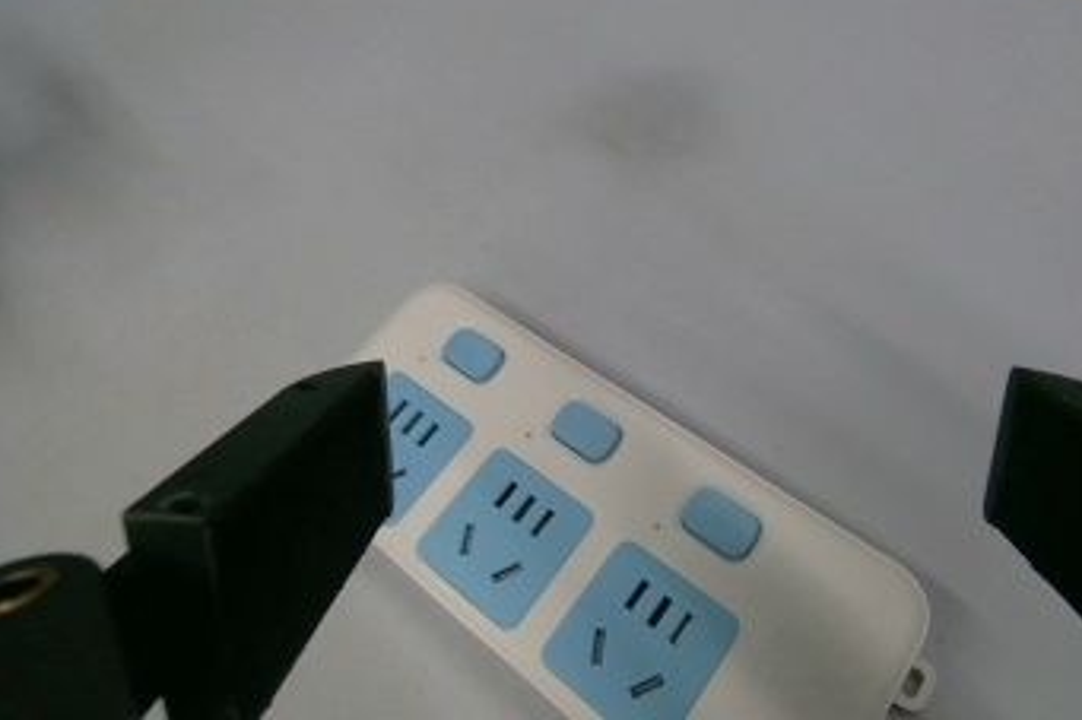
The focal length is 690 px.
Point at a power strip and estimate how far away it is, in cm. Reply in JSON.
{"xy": [671, 597], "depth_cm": 15.6}
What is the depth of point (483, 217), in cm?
25.9
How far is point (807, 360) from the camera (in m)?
0.211
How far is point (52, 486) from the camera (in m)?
0.233
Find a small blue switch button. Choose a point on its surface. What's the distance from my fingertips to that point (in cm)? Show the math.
Where the fingertips would meet: pixel (671, 392), depth ≈ 11.2 cm
Small blue switch button: pixel (718, 521), depth ≈ 16.2 cm
Forward = object depth - fingertip depth = 16.2 - 11.2 = 5.0 cm
Right of the fingertips ≈ 1.5 cm
Down from the fingertips ≈ 3.4 cm
Straight-line distance = sqrt(forward^2 + right^2 + down^2) = sqrt(5.0^2 + 1.5^2 + 3.4^2) = 6.2 cm
